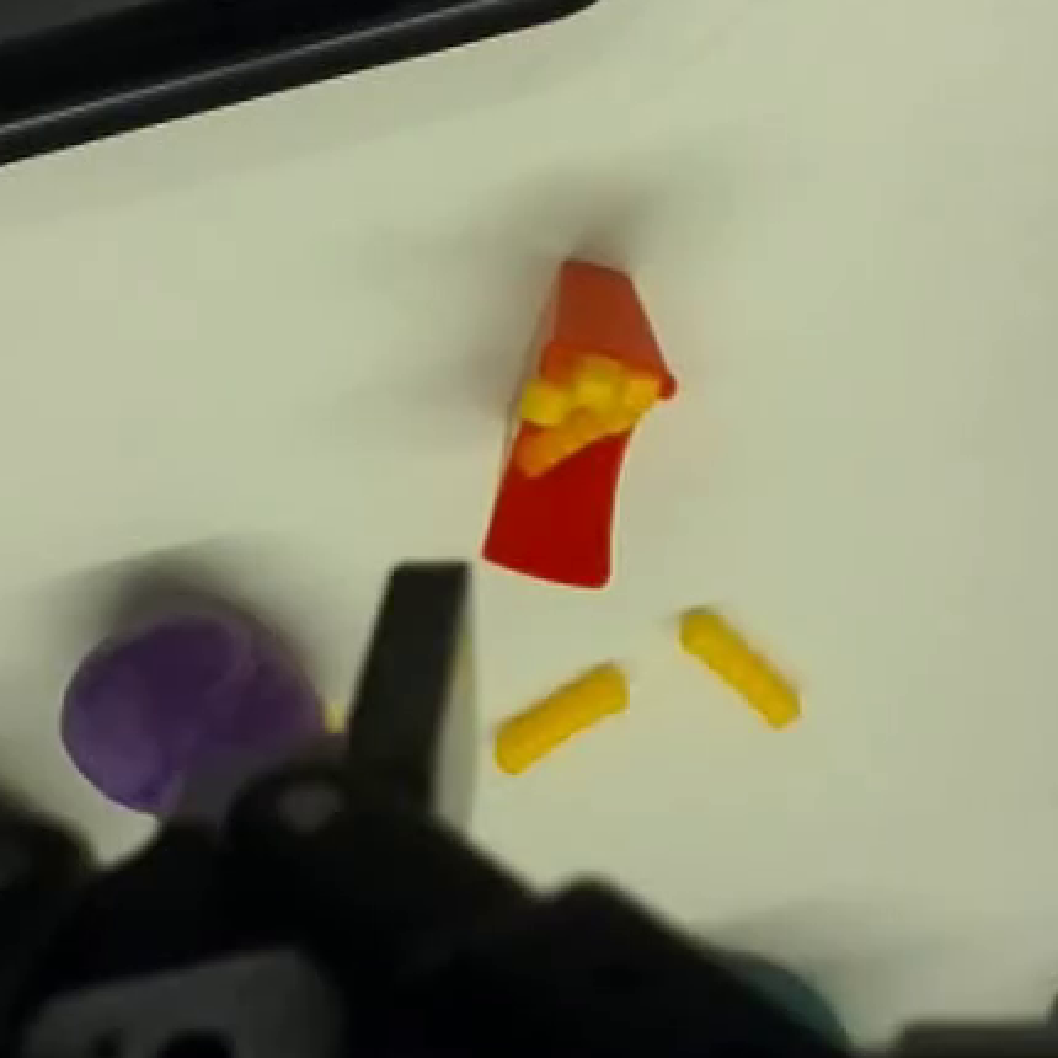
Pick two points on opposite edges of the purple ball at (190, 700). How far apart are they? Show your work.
Physical span: about 7.1 cm
Edge pixels: (72, 756), (286, 656)
Span in the image = sqrt((286 - 72)^2 + (756 - 656)^2) = 236 px
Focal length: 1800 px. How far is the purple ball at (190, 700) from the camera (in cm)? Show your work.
Distance = focal length * physical span / span in the image = 1800 * 7.1 / 236 = 54.2 cm
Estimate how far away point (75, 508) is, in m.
0.58
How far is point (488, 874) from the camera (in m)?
0.11
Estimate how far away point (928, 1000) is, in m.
0.71
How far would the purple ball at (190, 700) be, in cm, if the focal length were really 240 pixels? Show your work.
Distance = focal length * physical span / span in the image = 240 * 7.1 / 236 = 7.2 cm
